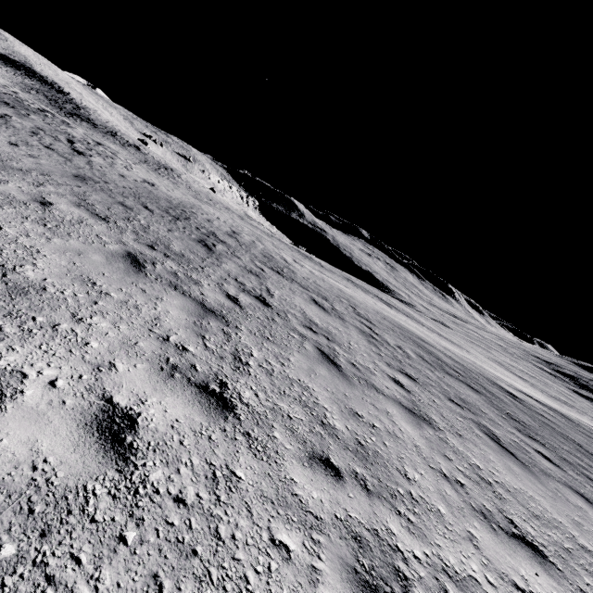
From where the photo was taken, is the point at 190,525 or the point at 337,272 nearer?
the point at 190,525

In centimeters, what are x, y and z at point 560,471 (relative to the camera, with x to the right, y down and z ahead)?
(592, 392, 666)

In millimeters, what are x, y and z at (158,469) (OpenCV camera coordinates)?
(-959, 1204, 2066)

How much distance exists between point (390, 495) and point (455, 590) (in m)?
0.83

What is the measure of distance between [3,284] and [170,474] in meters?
2.69

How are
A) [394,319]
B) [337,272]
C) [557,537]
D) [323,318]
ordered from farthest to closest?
[337,272]
[394,319]
[323,318]
[557,537]

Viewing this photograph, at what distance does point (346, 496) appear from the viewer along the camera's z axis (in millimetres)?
2773

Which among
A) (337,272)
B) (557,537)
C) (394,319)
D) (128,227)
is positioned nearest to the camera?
(557,537)

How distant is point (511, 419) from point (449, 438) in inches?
202

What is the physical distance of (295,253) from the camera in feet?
165

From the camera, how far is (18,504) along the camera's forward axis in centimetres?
150

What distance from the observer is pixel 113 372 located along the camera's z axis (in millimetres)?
2705

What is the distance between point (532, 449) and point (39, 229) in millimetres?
10996

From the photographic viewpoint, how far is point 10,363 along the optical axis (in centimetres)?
224

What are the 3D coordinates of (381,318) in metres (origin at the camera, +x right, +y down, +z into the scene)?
(3.97, 1.02, 13.87)

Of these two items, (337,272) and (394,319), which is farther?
(337,272)

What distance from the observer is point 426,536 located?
2.82 meters

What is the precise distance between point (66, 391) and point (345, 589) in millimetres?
2426

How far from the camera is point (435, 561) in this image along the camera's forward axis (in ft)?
8.53

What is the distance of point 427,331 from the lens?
41.5 m

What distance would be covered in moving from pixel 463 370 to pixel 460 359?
3.12 m

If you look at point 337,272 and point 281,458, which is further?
point 337,272

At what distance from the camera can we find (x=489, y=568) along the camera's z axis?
286cm
